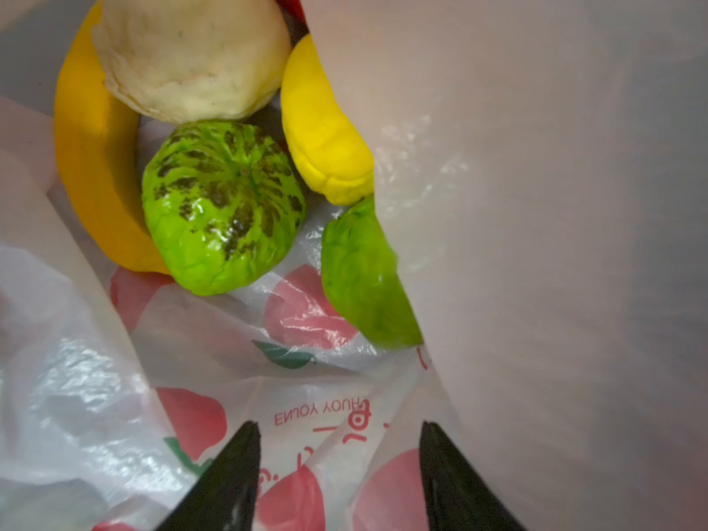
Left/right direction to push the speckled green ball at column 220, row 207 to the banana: left.
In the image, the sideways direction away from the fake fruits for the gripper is right.
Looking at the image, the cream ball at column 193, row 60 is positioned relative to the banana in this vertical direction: up.
